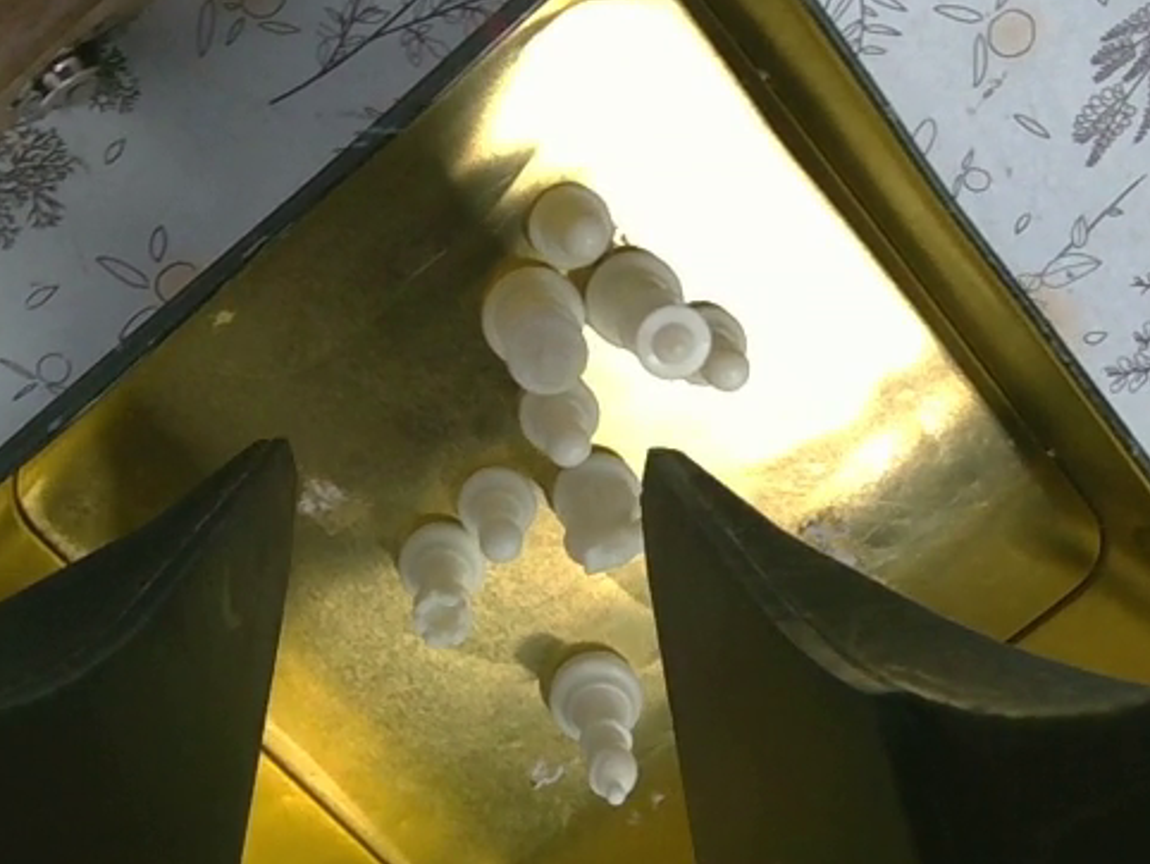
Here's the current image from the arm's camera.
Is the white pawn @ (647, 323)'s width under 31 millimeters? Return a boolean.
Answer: true
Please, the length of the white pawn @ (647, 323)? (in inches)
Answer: 1.1 inches
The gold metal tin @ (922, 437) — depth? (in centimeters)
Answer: 21.2 centimeters
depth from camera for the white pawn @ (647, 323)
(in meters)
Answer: 0.194 meters
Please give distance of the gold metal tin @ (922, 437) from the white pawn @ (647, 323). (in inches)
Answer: 2.6 inches
